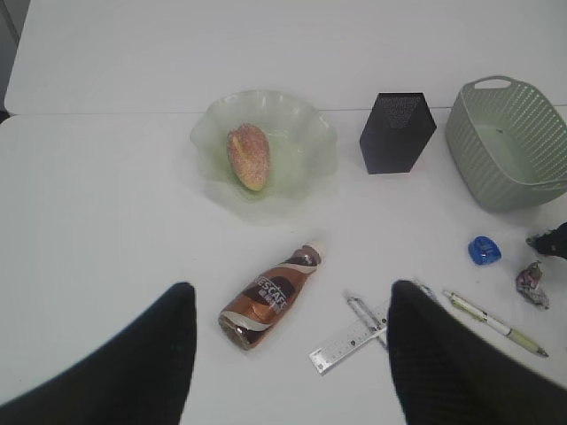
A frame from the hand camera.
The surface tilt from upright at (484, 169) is 2°.
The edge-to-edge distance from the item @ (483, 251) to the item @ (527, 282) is 3.3 centimeters.
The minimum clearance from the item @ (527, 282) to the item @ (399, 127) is 21.3 centimeters.
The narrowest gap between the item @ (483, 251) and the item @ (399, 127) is 14.1 centimeters.
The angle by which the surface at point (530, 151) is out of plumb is 16°.
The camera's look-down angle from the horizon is 59°.
